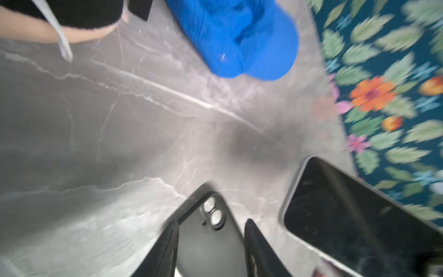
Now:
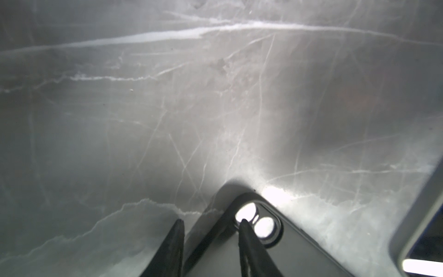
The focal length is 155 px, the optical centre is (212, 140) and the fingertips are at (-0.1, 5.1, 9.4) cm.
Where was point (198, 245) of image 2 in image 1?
[179, 219]
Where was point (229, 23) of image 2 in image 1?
[221, 108]
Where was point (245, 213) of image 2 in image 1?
[208, 205]
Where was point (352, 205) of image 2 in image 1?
[257, 217]
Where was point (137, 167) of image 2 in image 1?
[160, 158]
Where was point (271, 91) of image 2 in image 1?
[232, 145]
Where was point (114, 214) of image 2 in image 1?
[137, 181]
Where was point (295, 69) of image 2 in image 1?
[242, 139]
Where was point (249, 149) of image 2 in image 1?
[218, 168]
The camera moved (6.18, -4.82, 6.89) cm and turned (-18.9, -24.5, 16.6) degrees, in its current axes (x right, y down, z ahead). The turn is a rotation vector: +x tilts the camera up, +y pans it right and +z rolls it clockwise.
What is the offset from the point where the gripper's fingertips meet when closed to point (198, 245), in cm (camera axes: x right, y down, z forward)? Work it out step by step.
Match in image 1: (179, 219)
Lens distortion: small
With the camera's turn undone = (179, 219) rotated by (18.9, 24.5, -16.6) degrees = (261, 159)
Disparity in y = 159 - 245 = -86 px
Pixels from centre = 159 - 140 = 19 px
Depth = (focal length * move down - pixels from centre * move ahead) / disparity = (155 * (-4.82) - 19 * 6.89) / (-86) = (-747.1 - 130.91) / (-86) = -878.01 / (-86) = 10.2 cm
Right of the camera: about -0.9 cm
Down from the camera: about 6.5 cm
Offset = (right, down, depth) - fingertips = (-0.9, 6.5, 10.2) - (-0.1, 5.1, 9.4) = (-0.8, 1.4, 0.8) cm
Would closing now pinch that exact spot? maybe
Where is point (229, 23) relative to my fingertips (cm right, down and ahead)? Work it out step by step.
Match in image 1: (221, 108)
Lens distortion: small
With the camera's turn undone = (221, 108) rotated by (18.9, 24.5, -16.6) degrees = (279, 27)
Disparity in x = 279 - 229 = 50 px
Pixels from centre = 279 - 212 = 67 px
Depth = (focal length * move right - pixels from centre * move ahead) / disparity = (155 * 6.18 - 67 * 6.89) / 50 = (957.9 - 461.63) / 50 = 496.27 / 50 = 9.9 cm
Right of the camera: about 1.1 cm
Down from the camera: about -7.0 cm
Offset = (right, down, depth) - fingertips = (1.1, -7.0, 9.9) - (-0.1, 5.1, 9.4) = (1.2, -12.1, 0.5) cm
Would closing now pinch that exact spot? no
